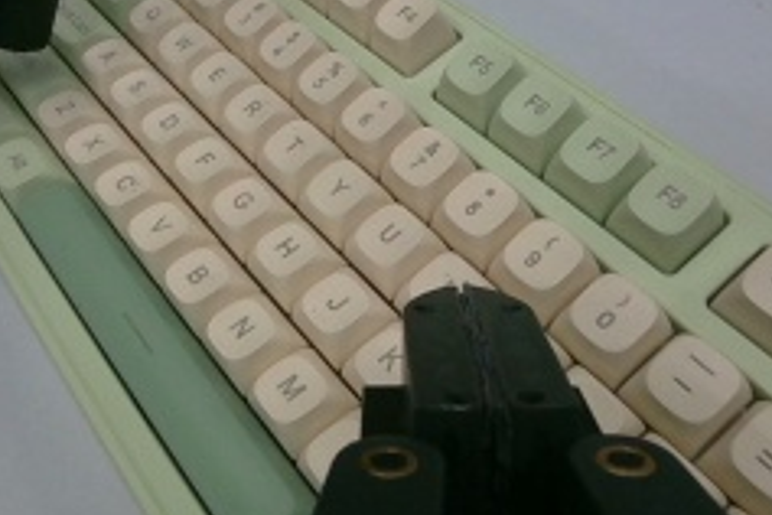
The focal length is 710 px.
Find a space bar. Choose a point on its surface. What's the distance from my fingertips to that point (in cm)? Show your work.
Where the fingertips would meet: pixel (455, 340), depth ≈ 11.2 cm
Space bar: pixel (229, 457), depth ≈ 14.0 cm
Ahead = object depth - fingertip depth = 14.0 - 11.2 = 2.8 cm
Right of the fingertips ≈ -4.2 cm
Down from the fingertips ≈ 2.5 cm
Straight-line distance = √(ahead² + right² + down²) = √(2.8² + (-4.2)² + 2.5²) = 5.6 cm
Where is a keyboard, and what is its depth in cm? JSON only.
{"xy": [278, 151], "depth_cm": 17.6}
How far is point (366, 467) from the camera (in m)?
0.07
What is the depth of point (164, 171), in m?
0.19
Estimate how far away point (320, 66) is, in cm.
18.4
